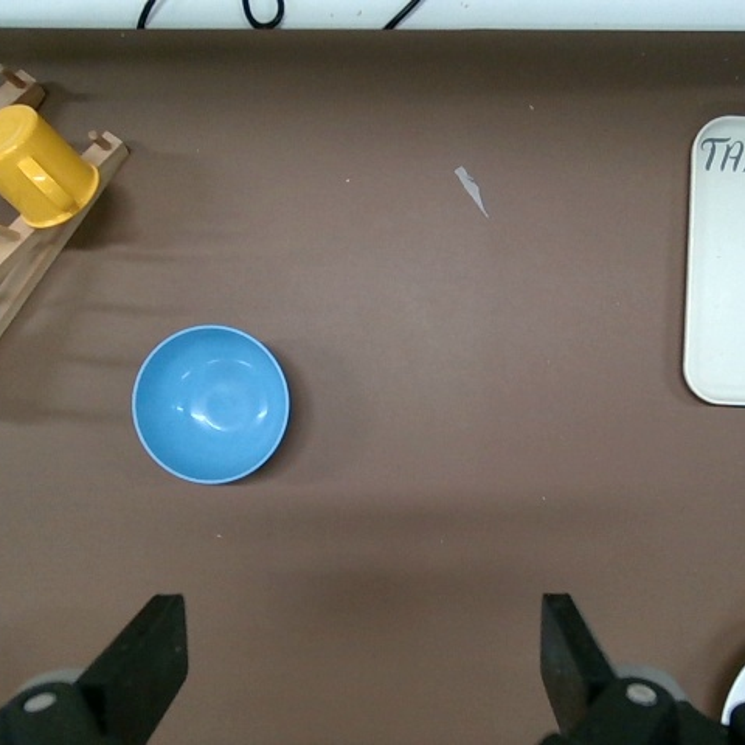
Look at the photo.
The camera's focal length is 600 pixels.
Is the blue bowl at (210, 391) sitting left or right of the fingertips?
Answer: Left
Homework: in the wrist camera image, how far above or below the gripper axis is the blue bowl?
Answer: Up: 1.7 cm
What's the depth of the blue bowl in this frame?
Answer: Approximately 54.7 cm
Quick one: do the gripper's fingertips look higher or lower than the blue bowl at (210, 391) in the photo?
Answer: Lower
